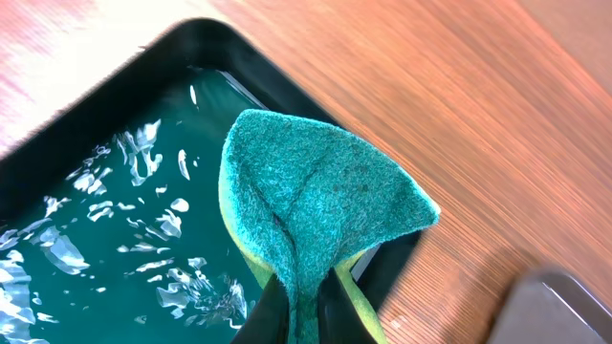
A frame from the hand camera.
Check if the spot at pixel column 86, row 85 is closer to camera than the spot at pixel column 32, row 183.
no
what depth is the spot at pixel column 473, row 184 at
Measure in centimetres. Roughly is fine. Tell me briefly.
25 centimetres from the camera.
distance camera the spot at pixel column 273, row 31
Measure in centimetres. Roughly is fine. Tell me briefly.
Looks like 23 centimetres.
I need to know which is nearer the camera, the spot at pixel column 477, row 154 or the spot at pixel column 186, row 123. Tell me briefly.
The spot at pixel column 186, row 123 is closer.
